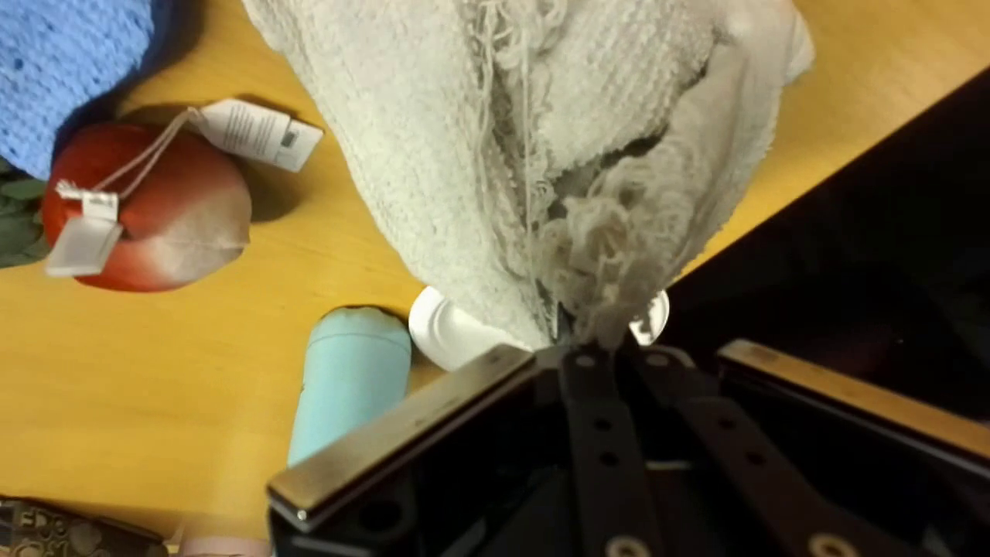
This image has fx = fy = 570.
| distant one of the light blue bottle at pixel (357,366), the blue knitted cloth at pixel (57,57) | the light blue bottle |
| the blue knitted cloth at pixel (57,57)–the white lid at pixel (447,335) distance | 0.262 m |
